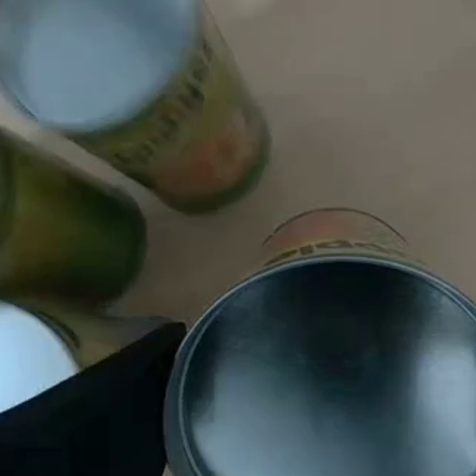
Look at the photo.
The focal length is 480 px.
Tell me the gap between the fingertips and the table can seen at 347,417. 1.0 inches.
